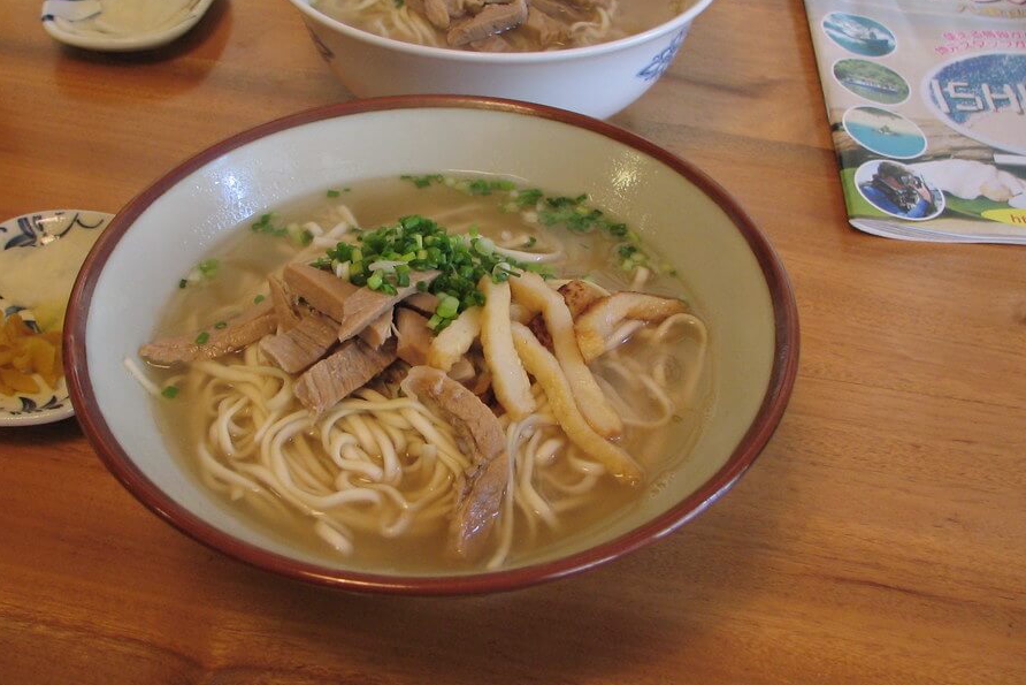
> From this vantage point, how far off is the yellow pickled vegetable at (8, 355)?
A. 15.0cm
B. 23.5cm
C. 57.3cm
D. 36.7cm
D
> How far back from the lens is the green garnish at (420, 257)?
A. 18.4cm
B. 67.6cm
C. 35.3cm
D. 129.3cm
C
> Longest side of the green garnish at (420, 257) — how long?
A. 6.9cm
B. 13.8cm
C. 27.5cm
A
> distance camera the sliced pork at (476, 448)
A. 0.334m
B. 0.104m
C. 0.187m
A
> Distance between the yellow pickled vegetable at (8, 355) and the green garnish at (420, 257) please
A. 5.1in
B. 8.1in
A
